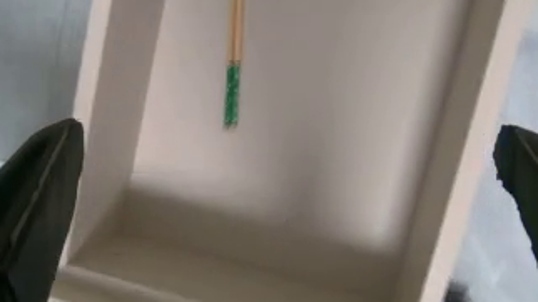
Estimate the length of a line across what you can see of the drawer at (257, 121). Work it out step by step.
Physical size ≈ 35.1 cm
Edge pixels: (78, 87), (481, 165)
Apparent size = √((481 − 78)² + (165 − 87)²) = 410 px
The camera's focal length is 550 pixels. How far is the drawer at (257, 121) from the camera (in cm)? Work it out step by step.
Depth = focal length × physical size ÷ apparent size = 550 × 35.1 ÷ 410 = 47.1 cm
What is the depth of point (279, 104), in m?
0.610
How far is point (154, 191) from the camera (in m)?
0.641
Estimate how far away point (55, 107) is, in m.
1.027
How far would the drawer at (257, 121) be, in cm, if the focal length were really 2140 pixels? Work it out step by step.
Depth = focal length × physical size ÷ apparent size = 2140 × 35.1 ÷ 410 = 183.2 cm
